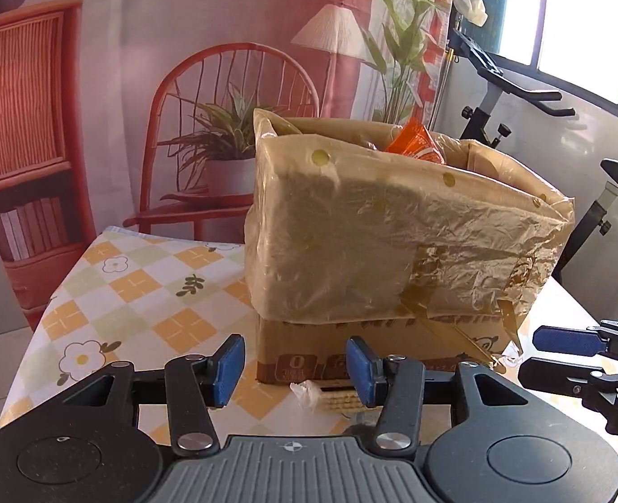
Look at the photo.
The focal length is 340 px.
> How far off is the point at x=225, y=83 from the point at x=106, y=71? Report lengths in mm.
Taking depth into account, the point at x=106, y=71 and the point at x=225, y=83 are 234 mm apart.
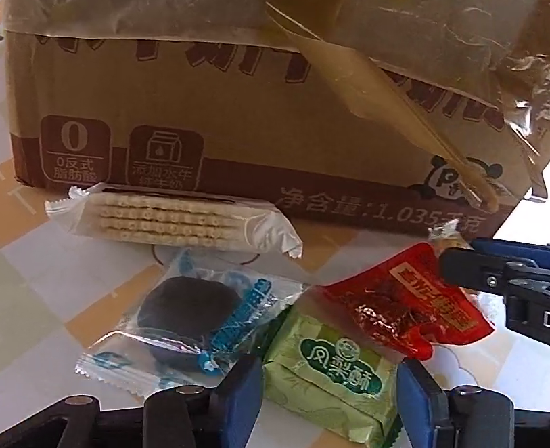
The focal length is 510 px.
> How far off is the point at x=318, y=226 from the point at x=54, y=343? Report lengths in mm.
Taking depth into account, the point at x=54, y=343 and the point at x=318, y=226 are 155 mm apart.
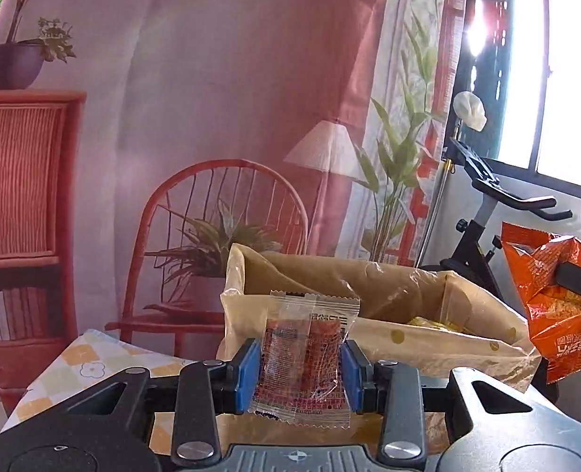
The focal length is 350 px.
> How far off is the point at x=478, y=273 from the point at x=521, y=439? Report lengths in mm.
Taking depth into account, the point at x=521, y=439 and the point at x=478, y=273 are 1331 mm apart.
